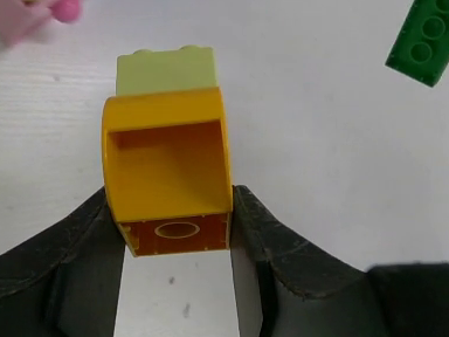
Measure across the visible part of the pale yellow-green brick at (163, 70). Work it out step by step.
Real size ≈ 3.0 cm
Edges: (117, 75), (215, 65)
Size in the image = √((215 - 117)² + (75 - 65)²) = 99 px
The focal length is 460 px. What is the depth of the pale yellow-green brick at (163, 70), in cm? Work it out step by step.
Distance = focal length × real size / size in the image = 460 × 3.0 / 99 = 13.9 cm
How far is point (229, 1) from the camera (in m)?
0.41
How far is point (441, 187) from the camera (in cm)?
54.8
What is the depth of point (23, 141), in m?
0.30
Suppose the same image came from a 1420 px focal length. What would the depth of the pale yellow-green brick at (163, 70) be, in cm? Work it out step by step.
Distance = focal length × real size / size in the image = 1420 × 3.0 / 99 = 43.0 cm
